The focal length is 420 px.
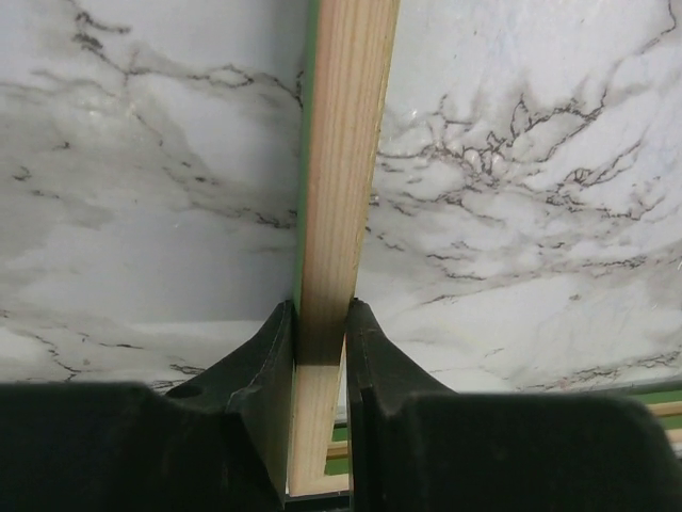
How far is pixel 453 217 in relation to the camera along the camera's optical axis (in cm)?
14.3

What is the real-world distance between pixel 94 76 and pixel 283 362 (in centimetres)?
8.0

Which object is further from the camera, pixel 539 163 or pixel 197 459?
pixel 539 163

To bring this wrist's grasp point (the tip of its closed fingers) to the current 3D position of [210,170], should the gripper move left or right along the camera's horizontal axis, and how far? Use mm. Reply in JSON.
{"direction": "left", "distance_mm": 31}

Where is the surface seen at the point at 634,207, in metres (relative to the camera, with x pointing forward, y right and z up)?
(0.158, 0.111, 0.021)

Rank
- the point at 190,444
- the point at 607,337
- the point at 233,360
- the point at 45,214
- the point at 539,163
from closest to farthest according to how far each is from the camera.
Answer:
the point at 190,444 < the point at 233,360 < the point at 45,214 < the point at 539,163 < the point at 607,337

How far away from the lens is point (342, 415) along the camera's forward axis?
194mm

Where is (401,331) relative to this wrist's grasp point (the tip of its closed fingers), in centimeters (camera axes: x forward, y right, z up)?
(2.2, 3.0, -1.0)

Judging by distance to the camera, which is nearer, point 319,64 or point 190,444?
point 190,444

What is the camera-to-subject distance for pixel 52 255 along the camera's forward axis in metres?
0.121

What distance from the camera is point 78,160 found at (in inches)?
4.23

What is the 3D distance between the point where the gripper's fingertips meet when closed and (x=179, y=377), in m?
0.063

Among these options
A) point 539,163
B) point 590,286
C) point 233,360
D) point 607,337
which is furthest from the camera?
point 607,337

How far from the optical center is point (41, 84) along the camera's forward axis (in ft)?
0.316

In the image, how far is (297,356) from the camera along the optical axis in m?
0.113

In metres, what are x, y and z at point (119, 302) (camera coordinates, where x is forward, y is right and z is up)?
(0.135, -0.073, -0.013)

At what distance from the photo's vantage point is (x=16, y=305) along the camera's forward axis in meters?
0.128

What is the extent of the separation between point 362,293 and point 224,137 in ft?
0.242

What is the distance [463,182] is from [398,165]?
0.079ft

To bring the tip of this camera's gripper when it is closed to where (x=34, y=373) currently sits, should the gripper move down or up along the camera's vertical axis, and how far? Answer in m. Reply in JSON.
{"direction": "down", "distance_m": 0.021}

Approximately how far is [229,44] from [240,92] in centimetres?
1.1

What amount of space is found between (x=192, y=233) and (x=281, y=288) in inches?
1.42

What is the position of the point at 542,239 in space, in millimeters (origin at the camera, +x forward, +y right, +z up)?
(158, 76, 8)

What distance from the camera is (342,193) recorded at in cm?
11.1

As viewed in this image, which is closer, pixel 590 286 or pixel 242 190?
pixel 242 190

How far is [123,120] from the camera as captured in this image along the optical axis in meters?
0.104
